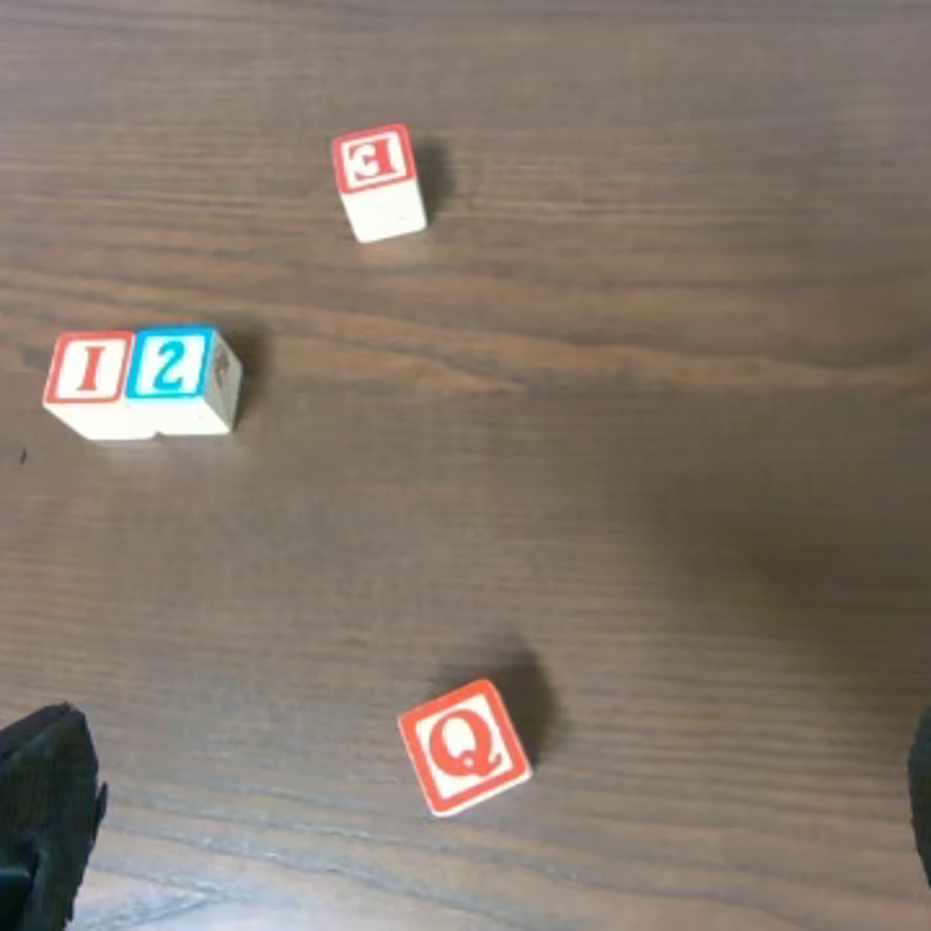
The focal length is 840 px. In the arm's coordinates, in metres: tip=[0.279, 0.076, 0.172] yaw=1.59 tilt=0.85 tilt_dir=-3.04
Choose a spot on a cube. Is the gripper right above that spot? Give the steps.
Cube: at (376, 166)
Where the gripper would land: (550, 813)
Error right in the image ≈ -0.061 m
Error up in the image ≈ 0.230 m
Image right, in the arm's axes = (cos(yaw), sin(yaw)) = (cos(1.59), sin(1.59)) = (-0.019, 1.000)
Image up, in the arm's axes = (-sin(yaw), cos(yaw)) = (-1.000, -0.019)
Move = error right * image right + error up * image up = -0.061 * (-0.019, 1.000) + 0.230 * (-1.000, -0.019) = (-0.229, -0.065) m
New position = tip + move = (0.279, 0.076) + (-0.229, -0.065) = (0.050, 0.011) m
Length of the move = sqrt((-0.229)^2 + (-0.065)^2) = 0.238 m
Lined up (within 0.02 m)? 0.238 >= 0.02, so no
